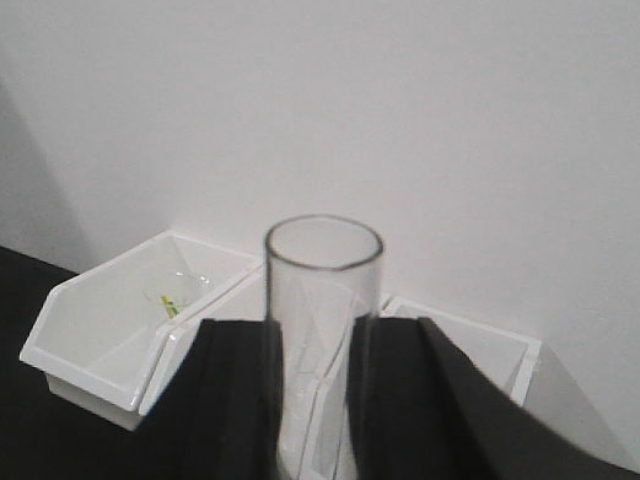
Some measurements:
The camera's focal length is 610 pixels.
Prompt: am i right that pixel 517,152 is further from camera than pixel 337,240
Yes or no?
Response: yes

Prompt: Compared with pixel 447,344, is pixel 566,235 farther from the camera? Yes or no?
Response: yes

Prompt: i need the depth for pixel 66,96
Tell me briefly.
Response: 81.9 cm.

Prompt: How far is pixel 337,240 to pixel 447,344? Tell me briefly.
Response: Somewhere around 2.7 cm.

